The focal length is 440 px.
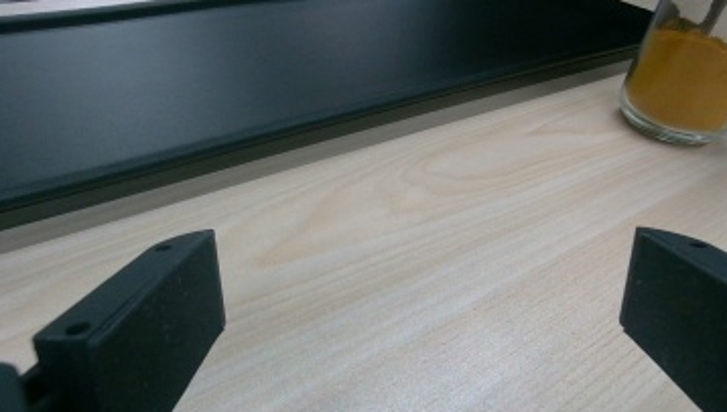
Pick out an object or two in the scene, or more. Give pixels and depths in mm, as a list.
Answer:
- white-capped jar (701, 63): 178 mm

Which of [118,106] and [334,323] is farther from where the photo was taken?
[118,106]

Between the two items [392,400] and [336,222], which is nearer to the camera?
[392,400]

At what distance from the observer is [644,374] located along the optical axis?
0.113m

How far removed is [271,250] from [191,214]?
1.36 inches

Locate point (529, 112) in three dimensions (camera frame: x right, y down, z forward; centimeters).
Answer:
(8.4, -4.8, 22.1)

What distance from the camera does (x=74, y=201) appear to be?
0.161 metres

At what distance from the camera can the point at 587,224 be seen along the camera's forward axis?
0.518ft

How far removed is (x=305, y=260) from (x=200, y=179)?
0.059m

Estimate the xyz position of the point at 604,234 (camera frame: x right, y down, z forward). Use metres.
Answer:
(0.087, 0.010, 0.154)

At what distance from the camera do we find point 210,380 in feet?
0.363

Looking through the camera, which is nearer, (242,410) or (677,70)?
(242,410)

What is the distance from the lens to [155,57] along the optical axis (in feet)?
0.761

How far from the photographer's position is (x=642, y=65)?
0.200m

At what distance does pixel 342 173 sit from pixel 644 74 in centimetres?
14.9

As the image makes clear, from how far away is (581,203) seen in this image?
0.167 metres

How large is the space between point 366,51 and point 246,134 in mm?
101

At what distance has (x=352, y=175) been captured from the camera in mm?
176
